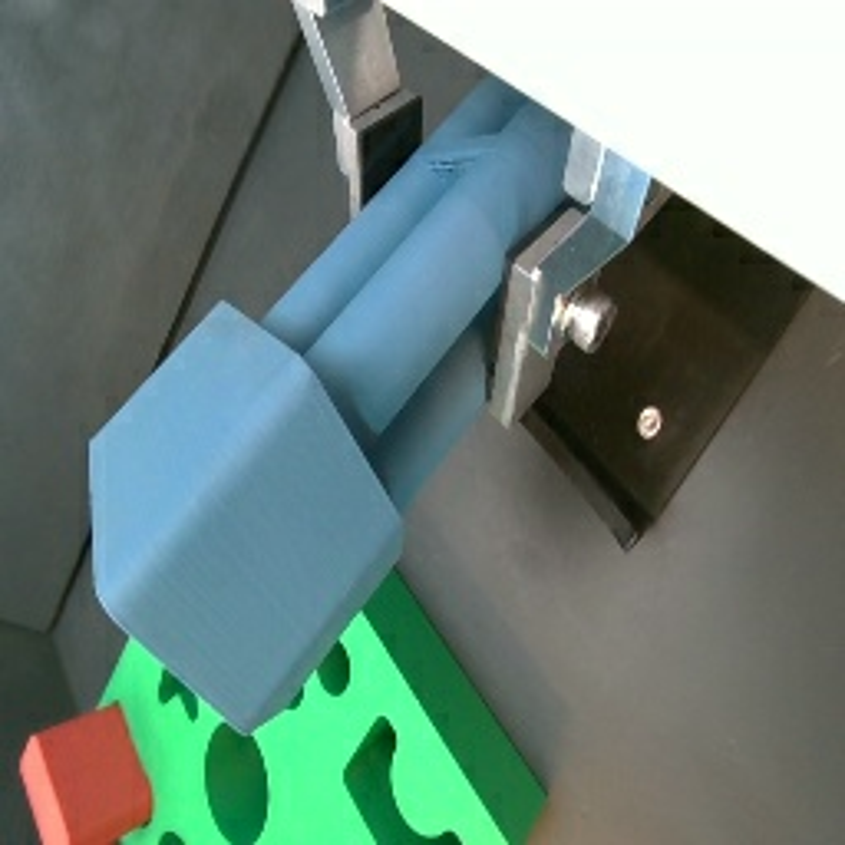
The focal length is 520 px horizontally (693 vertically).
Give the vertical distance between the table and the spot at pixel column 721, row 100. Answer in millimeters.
196 mm
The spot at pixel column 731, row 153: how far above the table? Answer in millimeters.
194 mm
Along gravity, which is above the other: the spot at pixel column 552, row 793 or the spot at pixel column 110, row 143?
the spot at pixel column 110, row 143
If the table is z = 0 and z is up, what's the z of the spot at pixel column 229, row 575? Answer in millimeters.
203 mm
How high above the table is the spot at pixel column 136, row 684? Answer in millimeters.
49 mm
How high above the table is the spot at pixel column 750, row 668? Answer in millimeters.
0 mm
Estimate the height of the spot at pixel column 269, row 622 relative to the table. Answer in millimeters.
194 mm
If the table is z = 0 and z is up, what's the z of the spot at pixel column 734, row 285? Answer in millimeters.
16 mm
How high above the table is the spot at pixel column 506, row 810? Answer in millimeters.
36 mm
